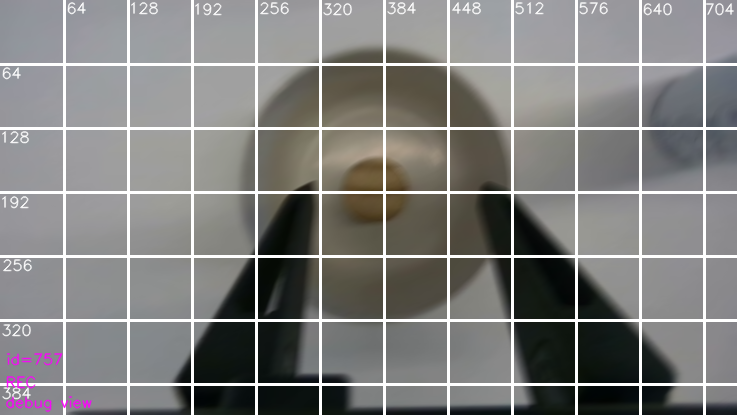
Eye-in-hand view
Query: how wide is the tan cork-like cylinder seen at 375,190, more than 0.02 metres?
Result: Yes.
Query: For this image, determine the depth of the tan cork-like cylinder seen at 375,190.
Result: ~0.204 metres.
